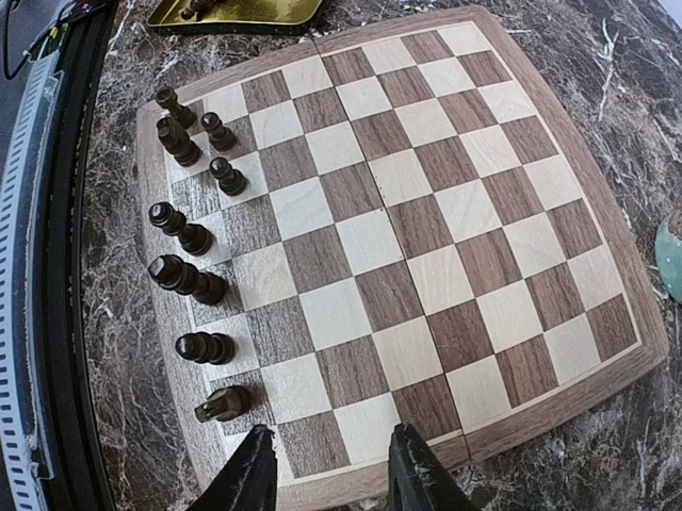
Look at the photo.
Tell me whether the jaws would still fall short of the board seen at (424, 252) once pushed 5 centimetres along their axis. yes
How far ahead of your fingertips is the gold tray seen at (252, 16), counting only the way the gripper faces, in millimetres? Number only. 286
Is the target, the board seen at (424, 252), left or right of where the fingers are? right
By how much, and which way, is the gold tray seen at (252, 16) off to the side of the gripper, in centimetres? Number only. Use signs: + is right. -7.4
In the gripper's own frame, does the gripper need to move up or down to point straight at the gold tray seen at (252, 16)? up
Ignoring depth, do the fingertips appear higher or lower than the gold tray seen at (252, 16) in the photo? lower
